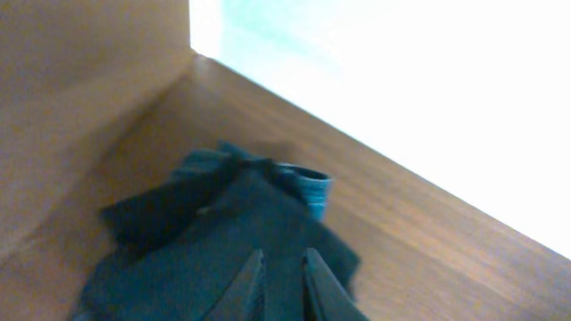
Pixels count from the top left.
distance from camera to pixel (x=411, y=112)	18.9 inches
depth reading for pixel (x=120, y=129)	18.3 inches
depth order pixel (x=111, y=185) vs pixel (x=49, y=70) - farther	pixel (x=111, y=185)
